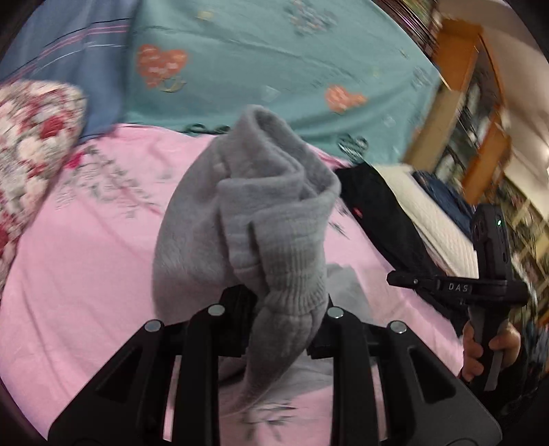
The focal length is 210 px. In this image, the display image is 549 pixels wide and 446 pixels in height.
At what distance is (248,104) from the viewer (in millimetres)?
547

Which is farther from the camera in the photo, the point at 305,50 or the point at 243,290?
the point at 305,50

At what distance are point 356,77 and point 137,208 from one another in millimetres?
738

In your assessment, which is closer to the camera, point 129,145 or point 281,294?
point 281,294

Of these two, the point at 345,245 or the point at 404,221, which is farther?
the point at 404,221

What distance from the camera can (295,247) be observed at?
7.3cm

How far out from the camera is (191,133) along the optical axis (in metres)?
0.524

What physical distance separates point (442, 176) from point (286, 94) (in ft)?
4.249

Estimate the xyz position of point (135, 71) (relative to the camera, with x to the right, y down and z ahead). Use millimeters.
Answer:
(-381, -403, 371)

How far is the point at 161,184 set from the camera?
37.6 centimetres

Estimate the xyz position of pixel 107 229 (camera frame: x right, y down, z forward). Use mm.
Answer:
(-274, 18, 264)

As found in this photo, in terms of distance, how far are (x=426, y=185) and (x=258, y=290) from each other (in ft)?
2.643

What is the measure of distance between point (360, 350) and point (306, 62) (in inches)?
26.55

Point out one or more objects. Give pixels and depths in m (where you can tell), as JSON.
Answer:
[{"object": "floral pillow", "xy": [31, 137]}, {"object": "teal blanket", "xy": [274, 61], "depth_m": 0.471}, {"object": "pink bed sheet", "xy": [85, 274]}, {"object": "black garment", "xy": [387, 213], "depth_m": 0.524}]

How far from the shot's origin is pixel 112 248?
0.248 metres

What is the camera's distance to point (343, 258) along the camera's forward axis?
0.411m

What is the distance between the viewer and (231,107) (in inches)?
21.33

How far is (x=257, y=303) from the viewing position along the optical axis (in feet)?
0.275
